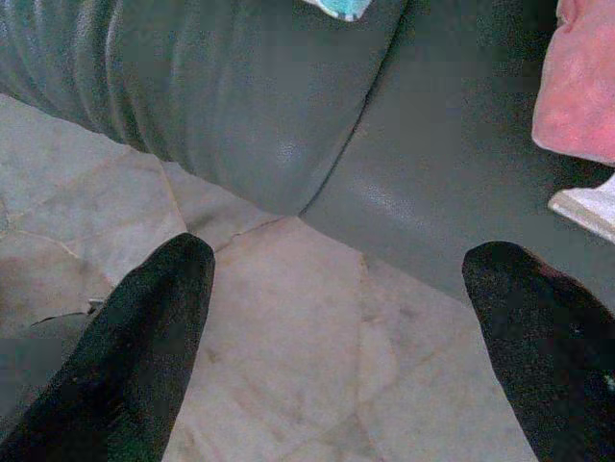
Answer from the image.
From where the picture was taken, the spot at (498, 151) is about 218 mm away.
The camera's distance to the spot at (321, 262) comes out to 664 mm.
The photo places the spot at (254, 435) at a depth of 633 mm.
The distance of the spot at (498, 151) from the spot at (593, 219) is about 59 mm.
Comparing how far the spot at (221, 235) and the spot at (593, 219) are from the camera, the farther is the spot at (221, 235).
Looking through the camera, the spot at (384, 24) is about 216 mm away.
